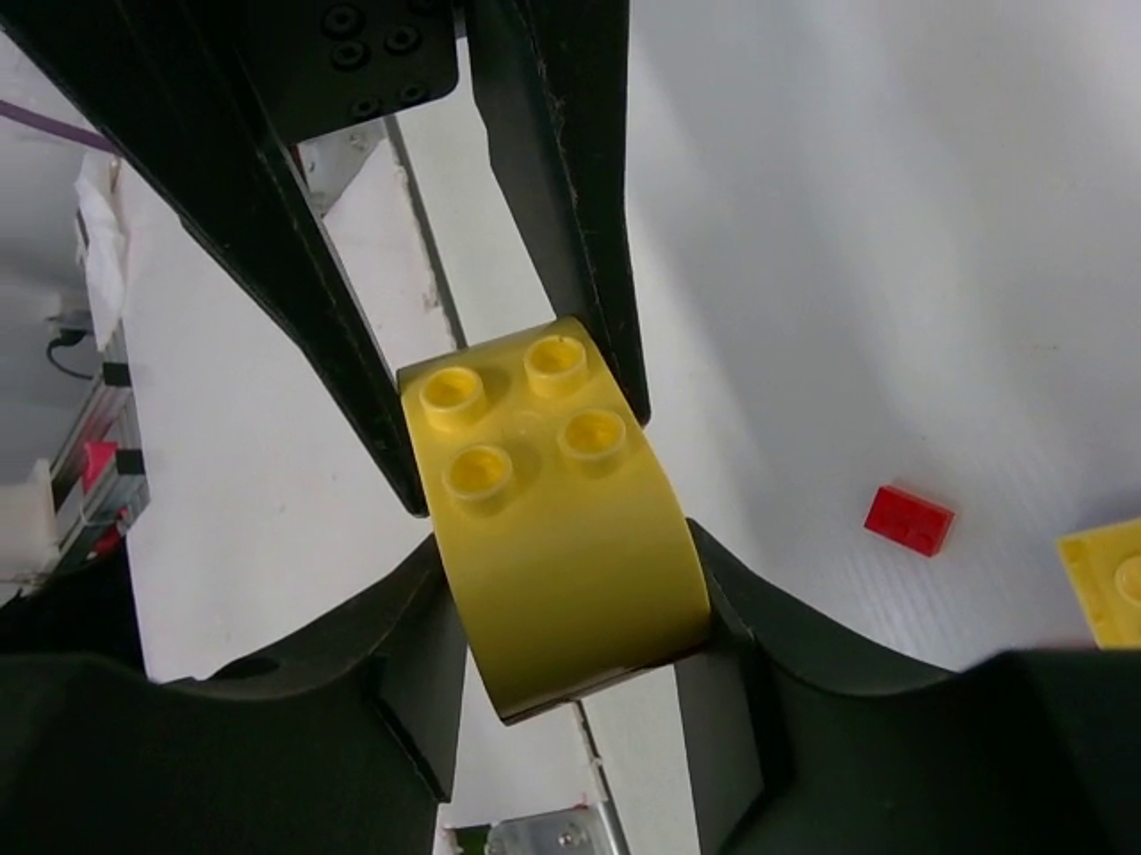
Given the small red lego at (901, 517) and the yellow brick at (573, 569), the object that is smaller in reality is the small red lego.
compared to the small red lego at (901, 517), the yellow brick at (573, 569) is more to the left in this shot.
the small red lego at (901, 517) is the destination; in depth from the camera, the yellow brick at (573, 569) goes farther
